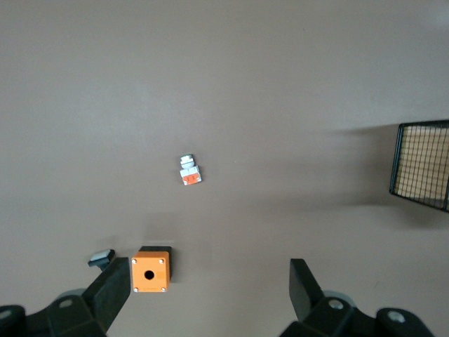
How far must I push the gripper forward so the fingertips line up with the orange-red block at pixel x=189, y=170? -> About 41.8 centimetres along the axis.
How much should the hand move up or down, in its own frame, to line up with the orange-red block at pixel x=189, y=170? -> Move 2.7 centimetres up.
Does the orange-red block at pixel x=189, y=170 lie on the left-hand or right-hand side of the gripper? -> Left, judging by the image.
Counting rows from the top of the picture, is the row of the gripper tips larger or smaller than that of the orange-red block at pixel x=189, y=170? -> The row number is larger for the gripper tips.
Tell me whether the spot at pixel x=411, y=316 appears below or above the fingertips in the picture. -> The spot at pixel x=411, y=316 appears below the fingertips in the picture.
